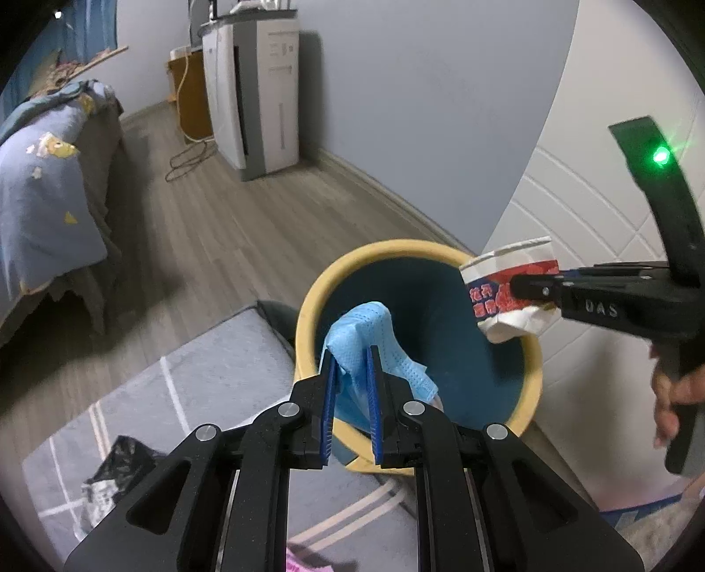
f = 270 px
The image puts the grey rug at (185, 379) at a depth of 228 mm.
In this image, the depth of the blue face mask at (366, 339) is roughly 118 mm.
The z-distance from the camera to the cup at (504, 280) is 189 mm.
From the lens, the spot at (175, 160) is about 966 mm away.
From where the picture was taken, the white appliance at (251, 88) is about 599 mm away.
